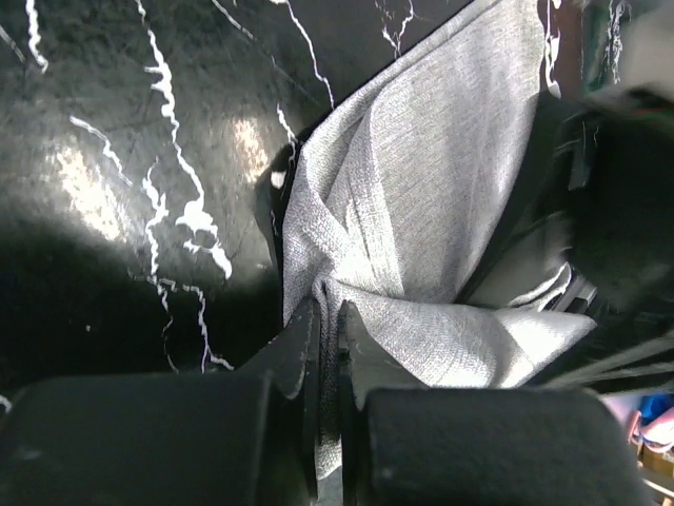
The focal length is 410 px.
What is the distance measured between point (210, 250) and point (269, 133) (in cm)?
4.2

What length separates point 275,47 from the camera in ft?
0.42

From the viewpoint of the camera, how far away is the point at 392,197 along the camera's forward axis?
0.585 feet

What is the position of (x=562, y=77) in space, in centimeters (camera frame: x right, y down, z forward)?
(15.6, -12.4, 28.2)

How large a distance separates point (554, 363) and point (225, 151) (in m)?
0.14

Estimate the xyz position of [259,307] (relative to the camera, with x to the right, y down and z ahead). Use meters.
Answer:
(-0.027, 0.017, 0.141)

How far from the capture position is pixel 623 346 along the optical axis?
0.460ft

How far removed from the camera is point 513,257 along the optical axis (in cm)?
17.8

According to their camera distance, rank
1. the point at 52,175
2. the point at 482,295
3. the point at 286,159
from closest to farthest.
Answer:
the point at 52,175, the point at 286,159, the point at 482,295

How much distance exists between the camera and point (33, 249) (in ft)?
0.31

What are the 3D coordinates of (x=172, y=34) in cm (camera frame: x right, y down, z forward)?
(-4.4, -5.8, 10.7)

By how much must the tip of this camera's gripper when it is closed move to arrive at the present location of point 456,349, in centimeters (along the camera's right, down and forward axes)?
(5.1, 1.9, 2.0)

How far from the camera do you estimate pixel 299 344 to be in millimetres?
101

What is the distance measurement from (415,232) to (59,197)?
0.14m

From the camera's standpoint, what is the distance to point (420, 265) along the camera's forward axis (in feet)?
0.65

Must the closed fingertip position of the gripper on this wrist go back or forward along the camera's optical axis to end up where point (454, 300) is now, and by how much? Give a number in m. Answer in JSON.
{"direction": "forward", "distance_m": 0.052}

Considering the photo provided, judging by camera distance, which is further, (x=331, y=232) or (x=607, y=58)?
(x=607, y=58)

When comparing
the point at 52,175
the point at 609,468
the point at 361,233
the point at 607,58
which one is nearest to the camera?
the point at 609,468

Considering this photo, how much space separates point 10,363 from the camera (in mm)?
94

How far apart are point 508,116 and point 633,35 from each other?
0.25 metres

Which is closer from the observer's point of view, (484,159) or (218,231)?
(218,231)

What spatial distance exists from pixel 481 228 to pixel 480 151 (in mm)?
42

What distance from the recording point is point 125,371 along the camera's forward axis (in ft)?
0.37

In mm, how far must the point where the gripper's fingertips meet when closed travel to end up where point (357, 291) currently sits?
15

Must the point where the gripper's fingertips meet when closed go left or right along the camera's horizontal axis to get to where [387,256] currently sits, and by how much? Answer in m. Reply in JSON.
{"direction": "right", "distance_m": 0.023}

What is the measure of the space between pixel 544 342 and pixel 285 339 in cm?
16.5

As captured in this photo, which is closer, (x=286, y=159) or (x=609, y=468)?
(x=609, y=468)
